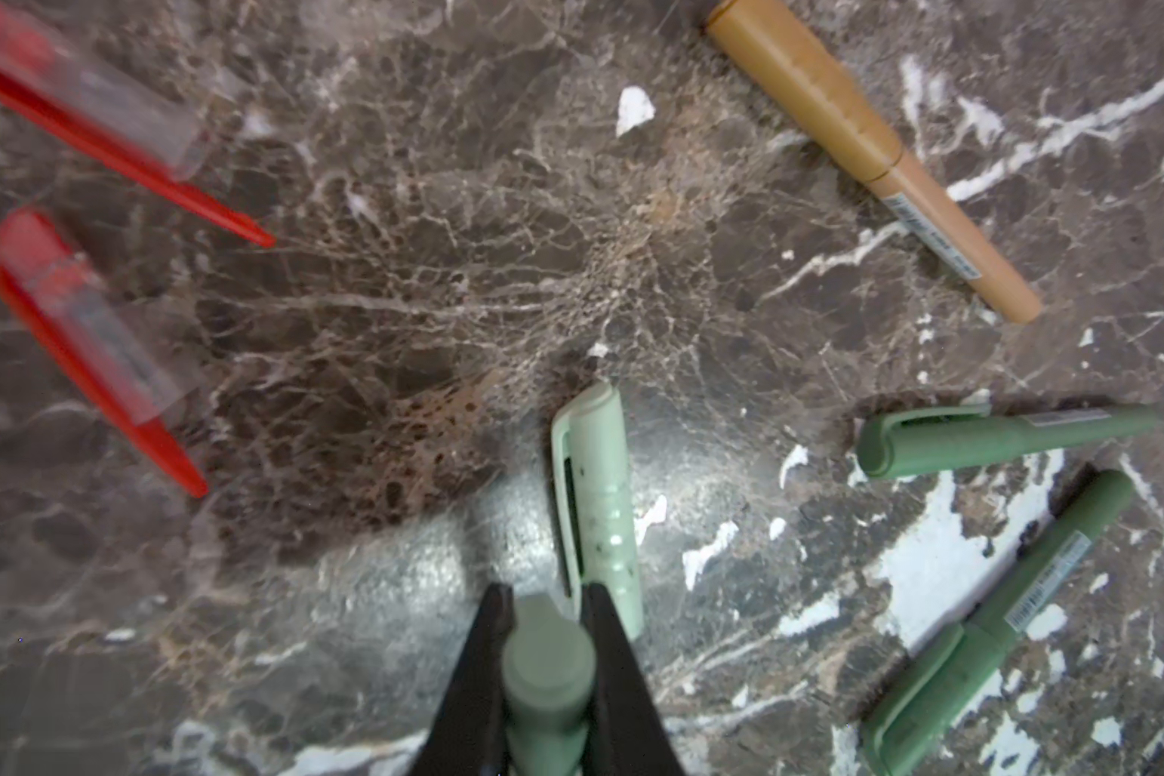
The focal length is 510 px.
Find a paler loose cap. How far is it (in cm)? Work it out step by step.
Position in the image: (598, 497)
Edge pixels: (557, 517), (632, 510)
Apparent size = √((632 − 557)² + (517 − 510)²) = 75 px
Physical size ≈ 1.8 cm
Distance = focal length × physical size ÷ apparent size = 510 × 1.8 ÷ 75 = 12.2 cm
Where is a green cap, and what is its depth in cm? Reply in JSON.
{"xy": [548, 686], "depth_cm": 6.3}
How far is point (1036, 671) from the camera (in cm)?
20.3
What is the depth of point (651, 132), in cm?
11.7
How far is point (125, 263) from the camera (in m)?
0.09
